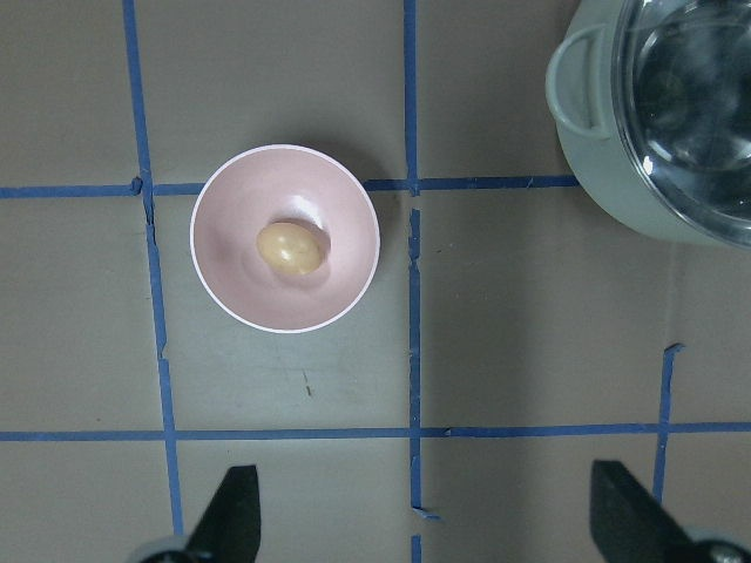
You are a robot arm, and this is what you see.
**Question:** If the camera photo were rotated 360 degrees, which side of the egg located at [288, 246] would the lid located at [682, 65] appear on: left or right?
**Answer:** Right

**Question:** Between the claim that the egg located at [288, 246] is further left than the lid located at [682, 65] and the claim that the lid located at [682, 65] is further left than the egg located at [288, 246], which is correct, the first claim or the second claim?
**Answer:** The first claim

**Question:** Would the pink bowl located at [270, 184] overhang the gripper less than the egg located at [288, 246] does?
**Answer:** No

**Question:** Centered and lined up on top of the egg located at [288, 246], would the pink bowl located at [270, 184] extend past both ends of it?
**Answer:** Yes

